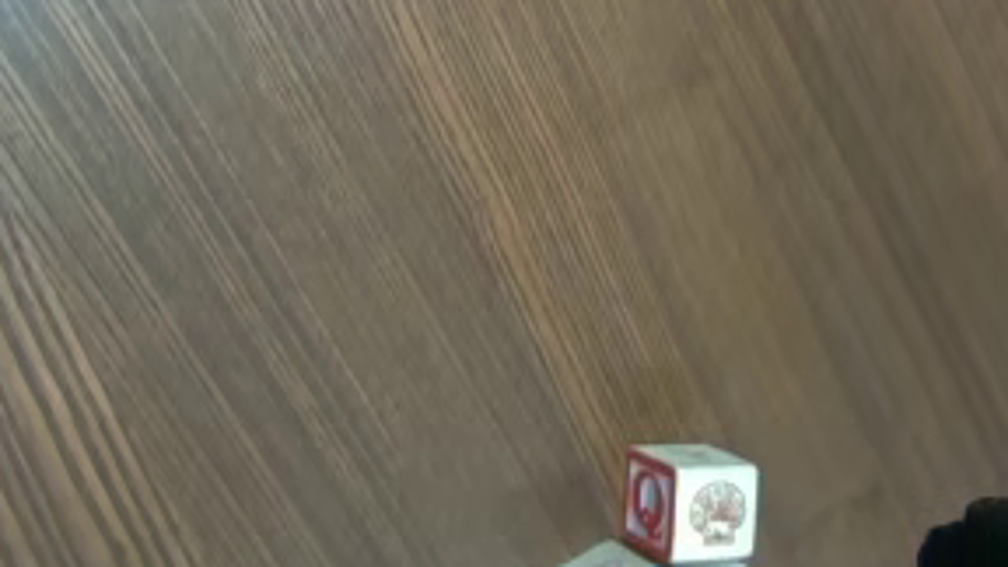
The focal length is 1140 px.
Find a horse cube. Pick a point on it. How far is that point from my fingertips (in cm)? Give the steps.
Where the fingertips would meet: at (392, 562), depth ≈ 9.5 cm
Horse cube: at (694, 488), depth ≈ 35.0 cm
Ahead = object depth − fingertip depth = 35.0 − 9.5 = 25.5 cm
Right of the fingertips ≈ 9.1 cm
Down from the fingertips ≈ 6.8 cm
Straight-line distance = √(ahead² + right² + down²) = √(25.5² + 9.1² + 6.8²) = 27.9 cm
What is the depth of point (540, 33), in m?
0.366
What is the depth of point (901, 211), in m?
0.418
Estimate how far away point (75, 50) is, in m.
0.316
